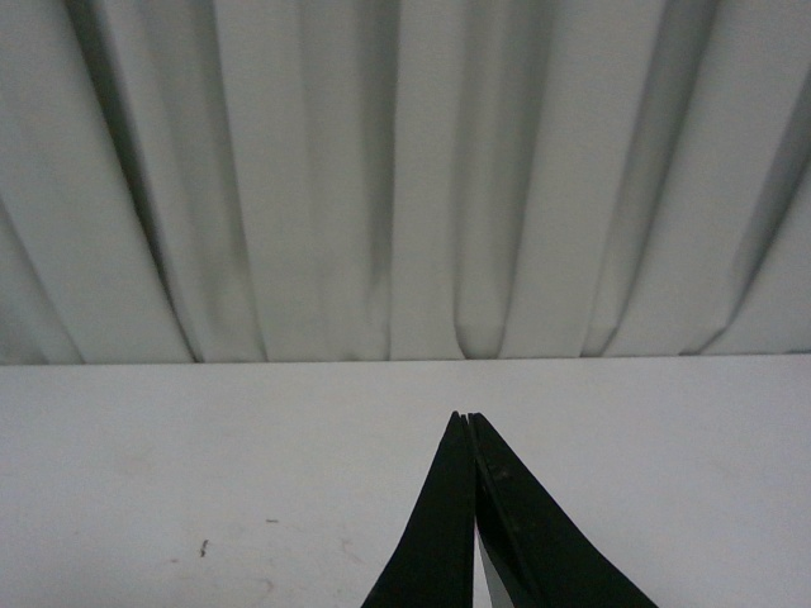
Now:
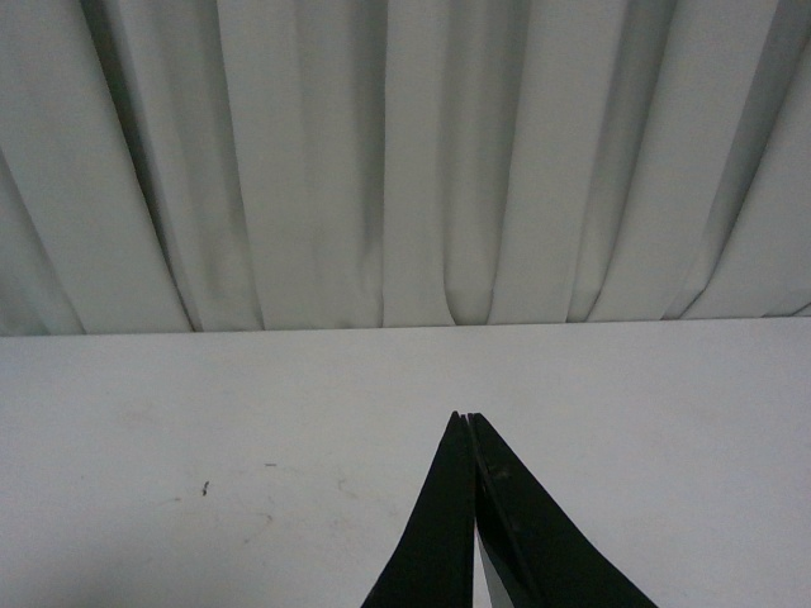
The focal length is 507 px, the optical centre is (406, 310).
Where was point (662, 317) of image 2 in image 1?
[680, 352]
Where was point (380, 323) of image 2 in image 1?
[387, 356]
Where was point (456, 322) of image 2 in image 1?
[466, 356]
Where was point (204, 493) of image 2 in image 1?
[203, 554]
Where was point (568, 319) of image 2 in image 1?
[582, 355]
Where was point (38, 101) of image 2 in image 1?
[29, 135]
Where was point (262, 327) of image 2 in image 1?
[266, 359]
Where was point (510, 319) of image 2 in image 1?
[522, 354]
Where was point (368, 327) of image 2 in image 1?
[374, 360]
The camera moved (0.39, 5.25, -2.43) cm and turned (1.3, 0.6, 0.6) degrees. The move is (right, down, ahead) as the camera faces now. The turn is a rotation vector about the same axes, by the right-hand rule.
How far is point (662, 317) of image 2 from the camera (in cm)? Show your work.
Same point in image 1: (680, 352)
Lens distortion: small
Without the rotation = (680, 352) rotated by (-1.3, -0.6, -0.6) degrees = (674, 361)
Shift in y = 361 - 317 = 44 px
Pixels from centre = 361 - 310 = 51 px
Depth = (focal length · move down - pixels from centre · move ahead) / shift = (507 · 5.25 - 51 · (-2.43)) / 44 = (2661.75 - (-123.93)) / 44 = 2785.68 / 44 = 63.3 cm
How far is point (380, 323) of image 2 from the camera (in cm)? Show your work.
Same point in image 1: (387, 356)
Lens distortion: small
Without the rotation = (387, 356) rotated by (-1.3, -0.6, -0.6) degrees = (382, 368)
Shift in y = 368 - 323 = 45 px
Pixels from centre = 368 - 310 = 58 px
Depth = (focal length · move down - pixels from centre · move ahead) / shift = (507 · 5.25 - 58 · (-2.43)) / 45 = (2661.75 - (-140.94)) / 45 = 2802.69 / 45 = 62.3 cm
